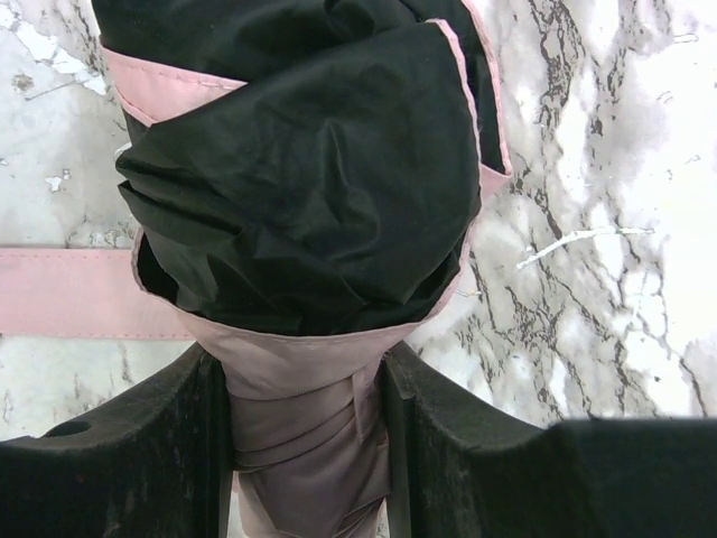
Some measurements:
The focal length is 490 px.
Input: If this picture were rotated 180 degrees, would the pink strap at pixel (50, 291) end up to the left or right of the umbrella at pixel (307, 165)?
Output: Right.
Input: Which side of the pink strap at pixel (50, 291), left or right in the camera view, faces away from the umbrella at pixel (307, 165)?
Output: Left.
